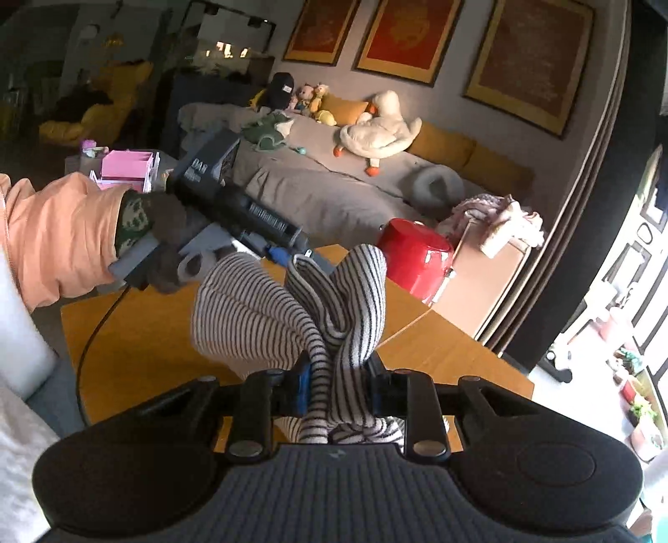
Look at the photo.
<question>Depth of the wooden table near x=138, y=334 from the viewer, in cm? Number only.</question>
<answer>31.9</answer>
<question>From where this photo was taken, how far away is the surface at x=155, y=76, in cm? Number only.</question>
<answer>188.4</answer>
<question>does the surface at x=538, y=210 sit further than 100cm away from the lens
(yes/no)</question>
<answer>Yes</answer>
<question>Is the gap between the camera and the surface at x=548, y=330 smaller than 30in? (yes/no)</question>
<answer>No</answer>
